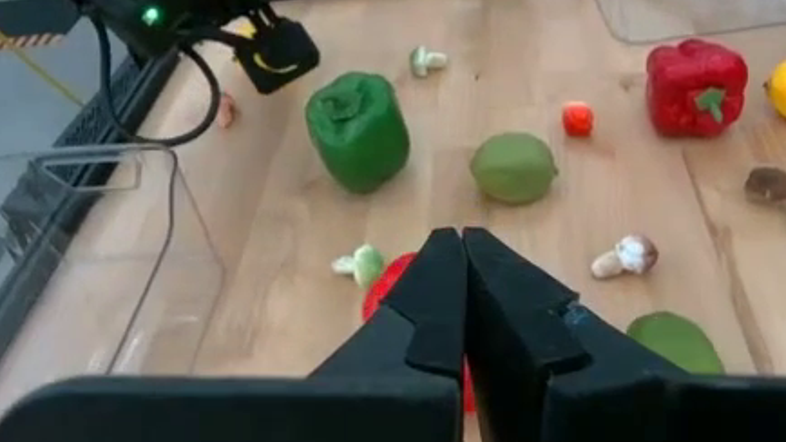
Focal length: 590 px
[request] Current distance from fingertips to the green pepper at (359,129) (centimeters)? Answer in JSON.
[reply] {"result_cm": 31.7}
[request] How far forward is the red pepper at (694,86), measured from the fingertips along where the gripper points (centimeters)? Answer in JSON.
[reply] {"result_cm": 31.9}
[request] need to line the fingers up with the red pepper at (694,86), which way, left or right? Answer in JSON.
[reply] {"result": "right"}
